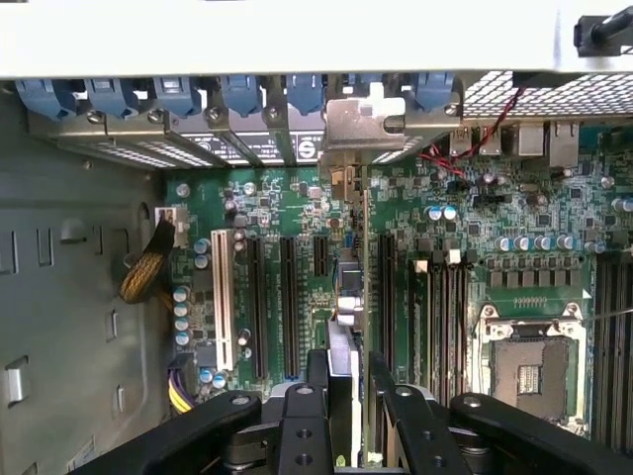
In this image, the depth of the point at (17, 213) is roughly 12.9 cm.
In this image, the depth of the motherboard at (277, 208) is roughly 24.5 cm.
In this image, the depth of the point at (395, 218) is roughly 24.6 cm.
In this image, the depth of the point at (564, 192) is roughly 24.7 cm.
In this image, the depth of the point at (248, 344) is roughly 24.9 cm.
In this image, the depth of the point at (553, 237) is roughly 24.9 cm.
